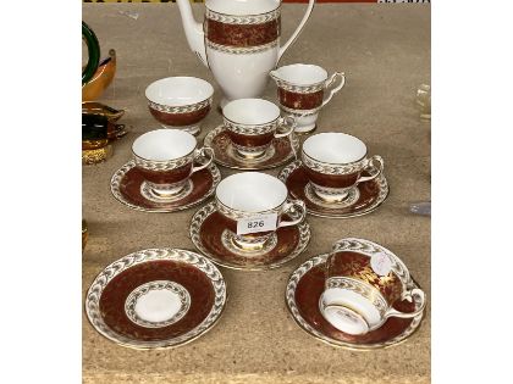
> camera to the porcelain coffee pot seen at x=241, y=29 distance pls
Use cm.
133.6 centimetres.
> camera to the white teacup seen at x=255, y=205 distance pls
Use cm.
115.2 centimetres.
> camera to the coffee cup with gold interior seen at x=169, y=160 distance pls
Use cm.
118.7 centimetres.
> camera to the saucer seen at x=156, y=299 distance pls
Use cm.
108.0 centimetres.
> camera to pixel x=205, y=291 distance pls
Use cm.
108.0 centimetres.
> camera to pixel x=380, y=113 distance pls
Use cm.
140.6 centimetres.
